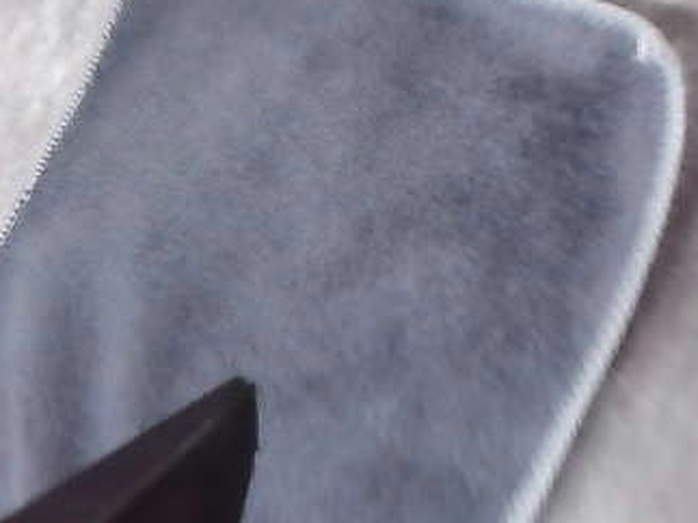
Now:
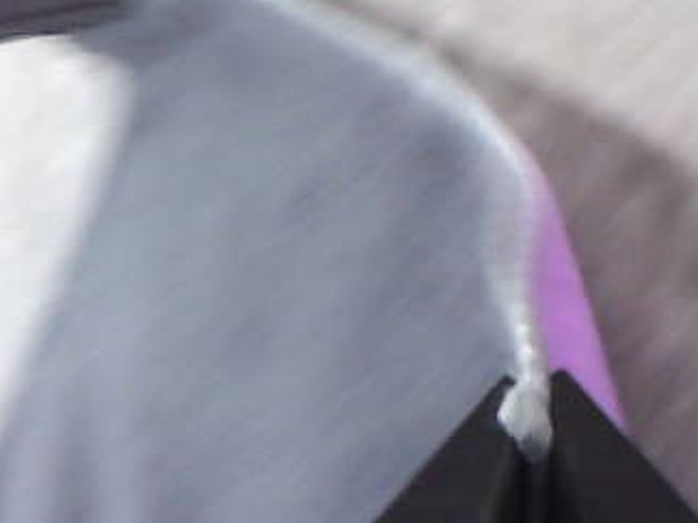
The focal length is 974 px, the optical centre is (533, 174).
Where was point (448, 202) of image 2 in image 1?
[442, 44]
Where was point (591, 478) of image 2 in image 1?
on the gripper
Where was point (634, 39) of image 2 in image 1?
out of view
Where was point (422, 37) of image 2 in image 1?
out of view
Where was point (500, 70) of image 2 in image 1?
out of view
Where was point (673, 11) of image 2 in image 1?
out of view
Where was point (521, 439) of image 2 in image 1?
on the gripper
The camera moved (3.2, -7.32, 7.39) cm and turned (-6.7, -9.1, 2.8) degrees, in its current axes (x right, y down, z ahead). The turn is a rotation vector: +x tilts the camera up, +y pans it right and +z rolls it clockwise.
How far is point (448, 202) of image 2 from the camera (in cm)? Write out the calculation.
Same point in image 1: (442, 44)
Lens distortion: small
Corrected for the turn = (442, 44) rotated by (6.7, 9.1, -2.8) degrees = (588, -73)
Disparity in y = -73 - 202 = -275 px
Pixels from centre = -73 - 174 = -247 px
Depth = (focal length * move down - pixels from centre * move ahead) / disparity = (974 * (-7.32) - (-247) * 7.39) / (-275) = (-7129.68 - (-1825.33)) / (-275) = -5304.35 / (-275) = 19.3 cm
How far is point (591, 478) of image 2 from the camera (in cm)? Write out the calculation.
Same point in image 1: it moves with the camera, so can't triangulate
Depth by eye ≈ 9.5 cm
